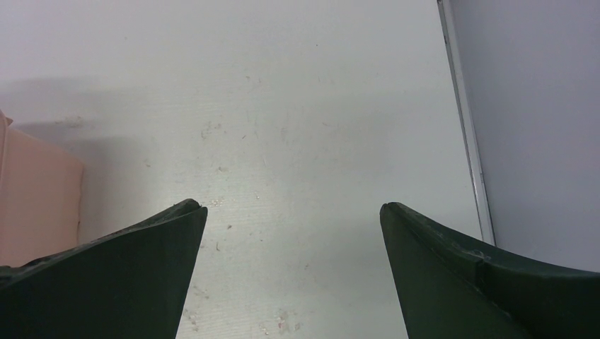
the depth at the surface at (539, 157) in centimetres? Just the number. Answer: 31.2
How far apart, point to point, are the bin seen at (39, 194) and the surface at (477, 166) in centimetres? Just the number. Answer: 50.5
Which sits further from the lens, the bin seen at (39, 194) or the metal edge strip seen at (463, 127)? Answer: metal edge strip
